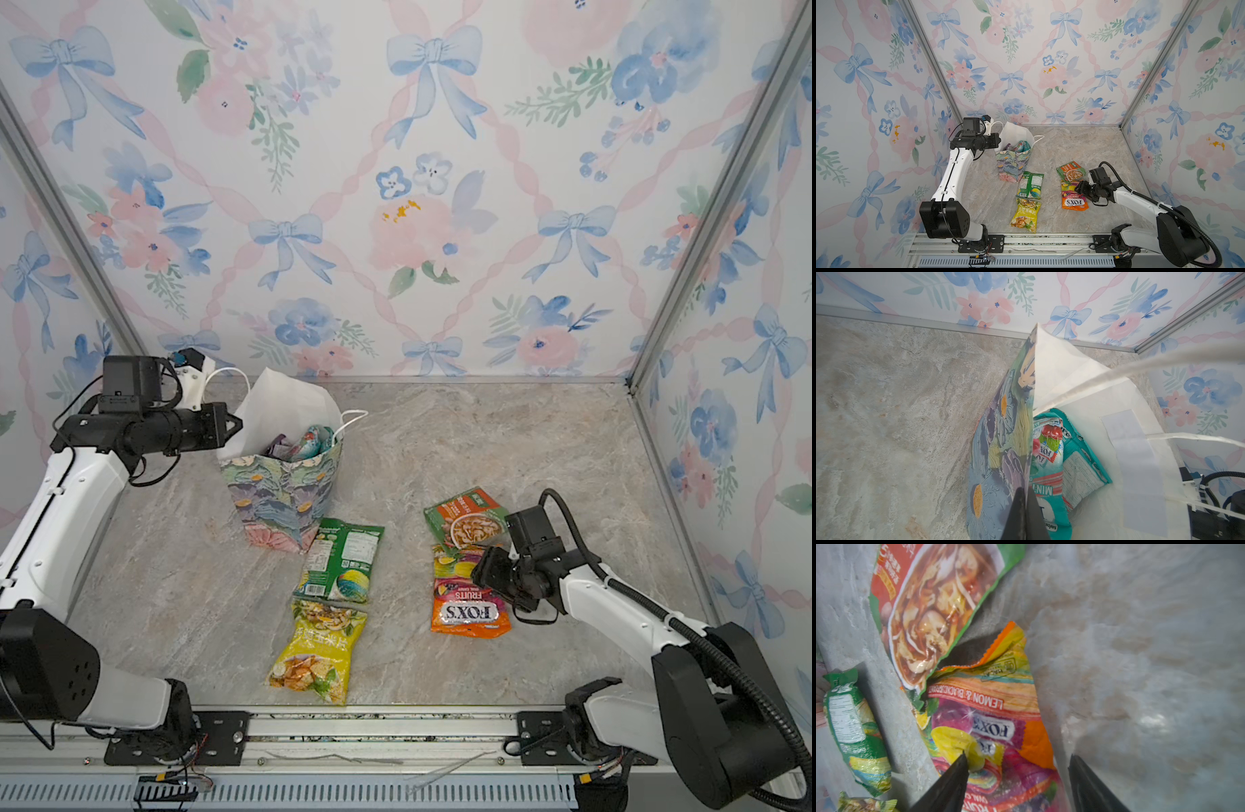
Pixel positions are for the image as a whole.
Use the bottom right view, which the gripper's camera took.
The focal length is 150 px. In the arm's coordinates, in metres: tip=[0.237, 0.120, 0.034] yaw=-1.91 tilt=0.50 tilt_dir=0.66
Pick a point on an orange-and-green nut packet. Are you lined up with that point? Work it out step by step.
Orange-and-green nut packet: at (927, 613)
Going straight down, the gripper lands at: (1017, 764)
Offset right in the picture: about -0.058 m
Offset up in the picture: about 0.087 m
Picture right, in the arm's axes = (cos(yaw), sin(yaw)) = (cos(-1.91), sin(-1.91)) = (-0.333, -0.943)
Picture up, in the arm's axes = (-sin(yaw), cos(yaw)) = (0.943, -0.333)
Move = offset right * picture right + offset up * picture up = -0.058 * (-0.333, -0.943) + 0.087 * (0.943, -0.333) = (0.101, 0.026) m
Goal = tip + move = (0.237, 0.120) + (0.101, 0.026) = (0.338, 0.146) m
Distance to move = sqrt(0.101^2 + 0.026^2) = 0.104 m
Lined up (within 0.02 m)? 0.104 >= 0.02, so no
